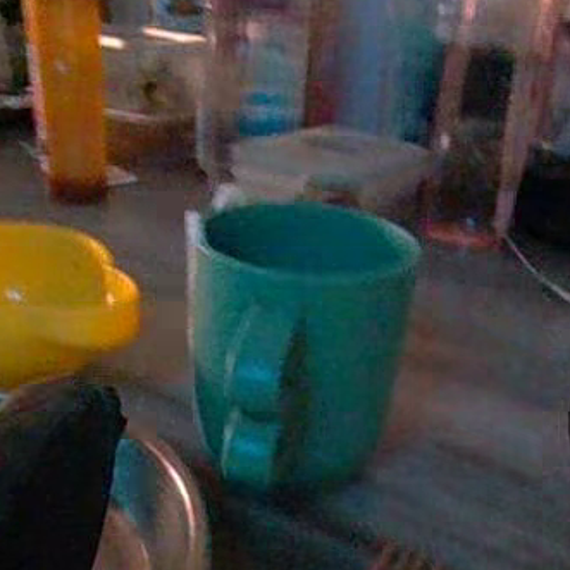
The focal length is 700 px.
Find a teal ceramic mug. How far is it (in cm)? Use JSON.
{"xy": [300, 288], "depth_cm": 20.1}
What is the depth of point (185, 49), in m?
0.60
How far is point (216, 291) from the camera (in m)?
0.21
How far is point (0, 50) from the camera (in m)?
0.96
